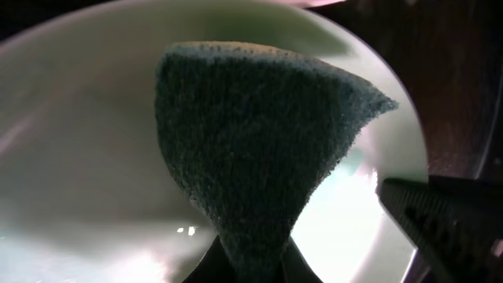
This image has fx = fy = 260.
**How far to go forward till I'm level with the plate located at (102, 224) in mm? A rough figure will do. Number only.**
5

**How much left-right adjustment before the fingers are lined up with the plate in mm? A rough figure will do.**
59 left

